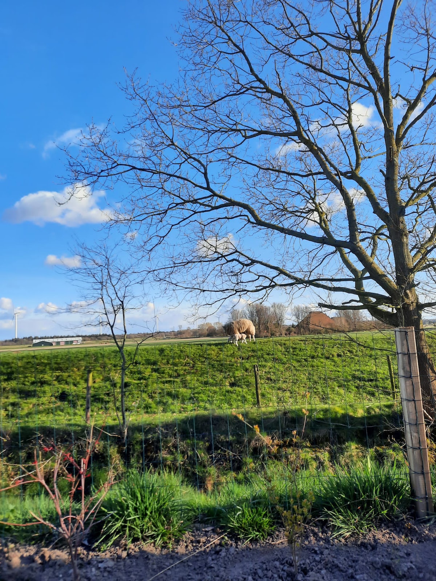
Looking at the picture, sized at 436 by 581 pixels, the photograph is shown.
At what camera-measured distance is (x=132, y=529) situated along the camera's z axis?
312 cm

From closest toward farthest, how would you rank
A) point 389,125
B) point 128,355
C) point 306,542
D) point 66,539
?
1. point 66,539
2. point 306,542
3. point 389,125
4. point 128,355

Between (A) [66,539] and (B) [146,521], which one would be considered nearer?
(A) [66,539]

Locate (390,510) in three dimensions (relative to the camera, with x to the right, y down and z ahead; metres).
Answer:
(1.51, 1.92, 3.32)

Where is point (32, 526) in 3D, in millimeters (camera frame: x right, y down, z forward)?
(-1565, 1995, 3215)

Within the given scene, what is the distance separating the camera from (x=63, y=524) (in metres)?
2.50

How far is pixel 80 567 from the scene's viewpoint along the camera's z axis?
277cm

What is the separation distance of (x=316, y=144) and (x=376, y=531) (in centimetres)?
646

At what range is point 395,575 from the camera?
8.52ft

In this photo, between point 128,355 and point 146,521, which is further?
point 128,355

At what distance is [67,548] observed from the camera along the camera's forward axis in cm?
301

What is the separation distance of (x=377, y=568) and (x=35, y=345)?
5411 mm

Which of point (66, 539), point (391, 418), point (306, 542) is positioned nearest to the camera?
point (66, 539)

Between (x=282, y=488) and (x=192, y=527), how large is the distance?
0.90 metres

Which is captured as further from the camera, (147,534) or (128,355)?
(128,355)

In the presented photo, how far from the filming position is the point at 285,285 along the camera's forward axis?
650 centimetres

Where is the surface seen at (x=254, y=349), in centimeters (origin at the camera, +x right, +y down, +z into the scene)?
(137, 222, 1431)

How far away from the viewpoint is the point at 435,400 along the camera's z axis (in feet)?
15.4

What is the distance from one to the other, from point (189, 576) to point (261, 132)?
268 inches

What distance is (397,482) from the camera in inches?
137

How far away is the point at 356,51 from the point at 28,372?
383 inches

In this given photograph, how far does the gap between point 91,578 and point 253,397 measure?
27.0ft

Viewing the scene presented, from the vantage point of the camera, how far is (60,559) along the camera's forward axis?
2834mm
